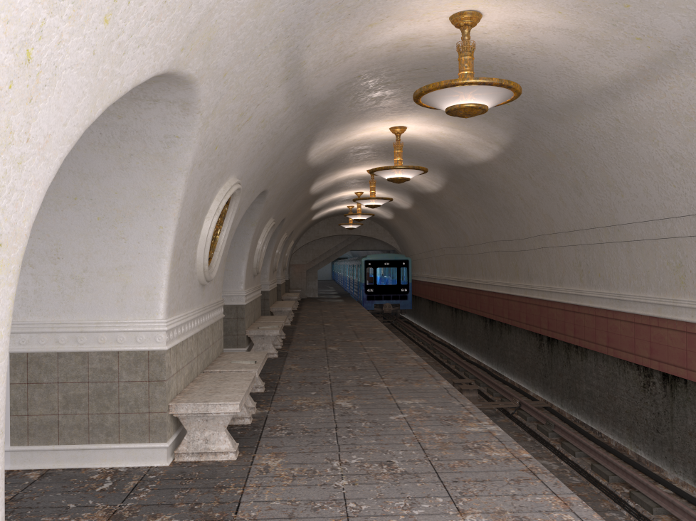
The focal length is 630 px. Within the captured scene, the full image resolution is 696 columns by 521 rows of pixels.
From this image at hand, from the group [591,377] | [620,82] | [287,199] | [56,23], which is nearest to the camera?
[56,23]

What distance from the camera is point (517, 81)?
7.59 meters

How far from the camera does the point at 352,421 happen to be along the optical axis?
22.1 feet

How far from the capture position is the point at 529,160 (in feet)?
32.6

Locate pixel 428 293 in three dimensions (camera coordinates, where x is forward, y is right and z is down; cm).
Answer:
(2410, 308, 128)

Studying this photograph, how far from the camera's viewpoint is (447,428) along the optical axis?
639 cm

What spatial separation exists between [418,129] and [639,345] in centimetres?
498

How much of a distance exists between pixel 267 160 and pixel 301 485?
15.0 ft

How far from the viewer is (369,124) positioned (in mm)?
10259

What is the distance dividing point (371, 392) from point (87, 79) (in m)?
6.23

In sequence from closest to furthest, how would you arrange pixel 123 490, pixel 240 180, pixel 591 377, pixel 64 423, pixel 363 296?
pixel 123 490 < pixel 64 423 < pixel 240 180 < pixel 591 377 < pixel 363 296

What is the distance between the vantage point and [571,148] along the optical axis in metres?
8.55

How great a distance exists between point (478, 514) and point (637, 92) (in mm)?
4531

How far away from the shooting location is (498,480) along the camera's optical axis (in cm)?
486

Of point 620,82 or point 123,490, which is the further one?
point 620,82

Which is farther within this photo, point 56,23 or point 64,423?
point 64,423

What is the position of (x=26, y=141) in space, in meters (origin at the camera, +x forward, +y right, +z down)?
(2.42, -1.24, -0.46)

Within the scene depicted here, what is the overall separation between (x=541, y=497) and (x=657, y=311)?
441 cm

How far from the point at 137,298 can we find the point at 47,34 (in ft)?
10.9

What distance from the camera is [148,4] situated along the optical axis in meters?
2.83

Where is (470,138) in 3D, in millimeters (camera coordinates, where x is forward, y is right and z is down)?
(10633, 2053, -2059)

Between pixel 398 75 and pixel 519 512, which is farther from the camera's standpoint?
pixel 398 75

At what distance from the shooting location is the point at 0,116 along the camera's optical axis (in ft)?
7.17
